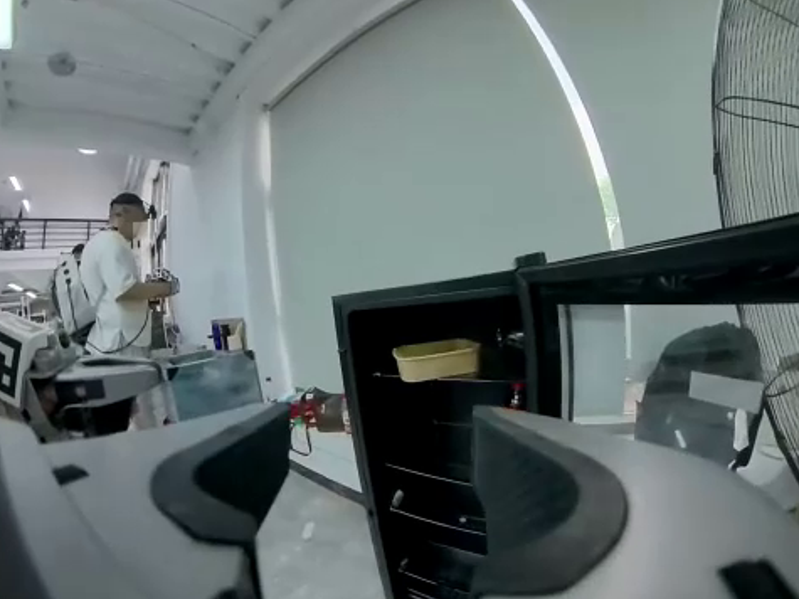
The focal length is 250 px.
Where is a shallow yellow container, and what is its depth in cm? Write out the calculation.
Position in the image: (438, 359)
Edge pixels: (396, 363), (480, 357)
Size in the image = sqrt((480 - 396)**2 + (363 - 357)**2) = 84 px
True size ~ 15.6 cm
Depth = focal length * true size / size in the image = 250 * 15.6 / 84 = 46.4 cm
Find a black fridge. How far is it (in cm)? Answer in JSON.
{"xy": [446, 439], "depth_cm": 62.9}
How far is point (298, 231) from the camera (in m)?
1.439
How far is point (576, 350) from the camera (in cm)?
23.0
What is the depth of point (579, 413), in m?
0.226
